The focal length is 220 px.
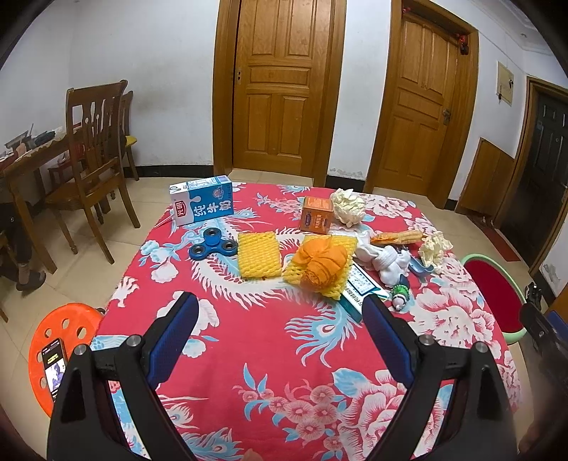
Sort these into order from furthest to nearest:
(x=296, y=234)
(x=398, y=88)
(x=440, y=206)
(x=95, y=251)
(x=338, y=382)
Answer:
(x=440, y=206), (x=398, y=88), (x=95, y=251), (x=296, y=234), (x=338, y=382)

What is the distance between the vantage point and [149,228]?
48.55 inches

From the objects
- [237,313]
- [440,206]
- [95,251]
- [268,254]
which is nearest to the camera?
[237,313]

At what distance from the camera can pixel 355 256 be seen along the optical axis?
309 mm

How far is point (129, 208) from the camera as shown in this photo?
3.641ft

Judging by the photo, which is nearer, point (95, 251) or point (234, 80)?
point (95, 251)

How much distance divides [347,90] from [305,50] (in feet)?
1.76

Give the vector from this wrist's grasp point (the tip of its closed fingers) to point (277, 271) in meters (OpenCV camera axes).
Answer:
(-0.005, 0.011, 0.142)

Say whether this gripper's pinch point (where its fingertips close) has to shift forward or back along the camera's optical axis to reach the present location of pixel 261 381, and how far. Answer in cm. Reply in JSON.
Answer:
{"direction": "forward", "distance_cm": 3.8}

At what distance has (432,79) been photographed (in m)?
1.28

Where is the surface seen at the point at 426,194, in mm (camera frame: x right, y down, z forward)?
(1607, -451, 2010)

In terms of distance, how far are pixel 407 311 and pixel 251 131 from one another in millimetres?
1971

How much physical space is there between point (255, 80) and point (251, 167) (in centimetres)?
84.6

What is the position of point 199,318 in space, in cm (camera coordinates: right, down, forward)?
(-9.1, 9.3, 21.7)

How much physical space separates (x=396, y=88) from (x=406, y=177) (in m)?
0.92

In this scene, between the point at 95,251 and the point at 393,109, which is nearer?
the point at 95,251

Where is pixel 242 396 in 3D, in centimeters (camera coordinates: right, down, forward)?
(-3.5, 14.5, 15.5)

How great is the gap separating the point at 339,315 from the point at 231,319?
123mm

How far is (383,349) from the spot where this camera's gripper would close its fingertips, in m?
0.07

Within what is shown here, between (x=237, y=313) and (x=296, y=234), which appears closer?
(x=237, y=313)

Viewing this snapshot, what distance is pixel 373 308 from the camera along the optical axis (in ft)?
0.32

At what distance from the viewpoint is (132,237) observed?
3.784 ft

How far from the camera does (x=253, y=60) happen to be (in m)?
1.44

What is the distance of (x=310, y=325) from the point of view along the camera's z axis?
0.22 m

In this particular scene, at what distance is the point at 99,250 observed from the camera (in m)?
1.01

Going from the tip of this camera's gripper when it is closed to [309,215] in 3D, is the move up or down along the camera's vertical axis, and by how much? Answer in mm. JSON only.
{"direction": "up", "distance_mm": 65}

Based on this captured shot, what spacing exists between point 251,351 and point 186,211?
0.25 meters
